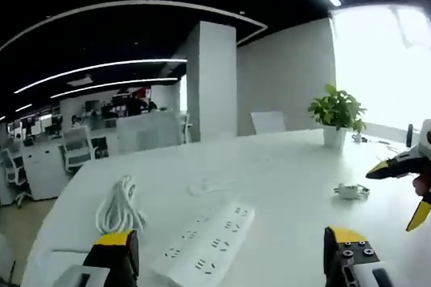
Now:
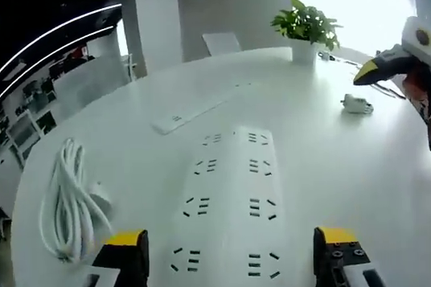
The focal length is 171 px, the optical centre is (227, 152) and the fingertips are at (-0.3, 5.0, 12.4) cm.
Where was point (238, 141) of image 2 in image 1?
[226, 211]
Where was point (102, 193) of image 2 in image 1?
[143, 214]
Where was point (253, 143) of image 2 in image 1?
[236, 214]
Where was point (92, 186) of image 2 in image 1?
[138, 210]
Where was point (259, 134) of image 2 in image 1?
[243, 209]
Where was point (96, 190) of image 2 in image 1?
[140, 212]
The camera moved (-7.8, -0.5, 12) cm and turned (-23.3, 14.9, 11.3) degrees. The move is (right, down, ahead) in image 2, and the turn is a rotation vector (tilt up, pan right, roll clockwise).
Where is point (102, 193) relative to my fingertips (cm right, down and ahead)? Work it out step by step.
In image 1: (143, 214)
Lens distortion: too large to triangulate
Estimated depth ≈ 15.0 cm
Right of the camera ≈ -14.0 cm
Down from the camera ≈ 4.6 cm
Offset = (right, down, depth) - fingertips = (-14.0, 4.6, 15.0) - (-0.3, 5.0, 12.4) = (-13.7, -0.4, 2.6) cm
If I closed now, would that point be between the fingertips? no
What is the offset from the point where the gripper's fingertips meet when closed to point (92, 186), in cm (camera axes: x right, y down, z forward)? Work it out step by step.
In image 1: (138, 210)
Lens distortion: too large to triangulate
Estimated depth ≈ 14.3 cm
Right of the camera ≈ -15.1 cm
Down from the camera ≈ 3.9 cm
Offset = (right, down, depth) - fingertips = (-15.1, 3.9, 14.3) - (-0.3, 5.0, 12.4) = (-14.8, -1.1, 1.9) cm
If I closed now, would that point be between the fingertips? no
